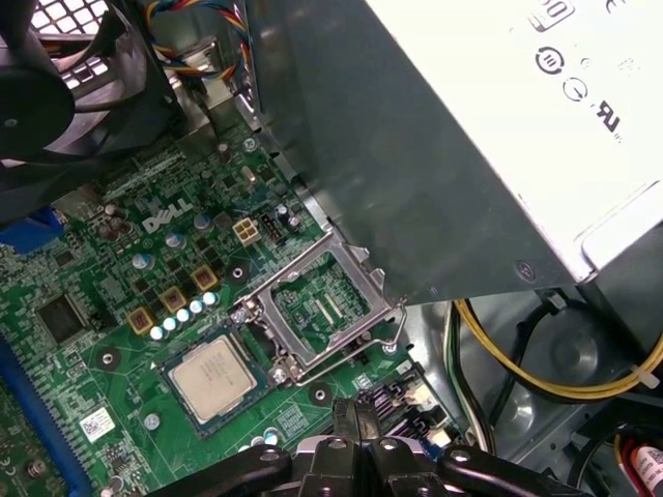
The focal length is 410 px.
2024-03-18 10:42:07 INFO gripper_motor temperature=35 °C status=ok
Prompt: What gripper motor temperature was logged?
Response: The logged gripper motor temperature was 35 °C.

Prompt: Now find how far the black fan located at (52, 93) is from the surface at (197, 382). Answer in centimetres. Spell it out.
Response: fourteen centimetres

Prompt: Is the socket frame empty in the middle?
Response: Yes, it's open and empty.

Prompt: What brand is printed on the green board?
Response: DELL

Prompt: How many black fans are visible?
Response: One

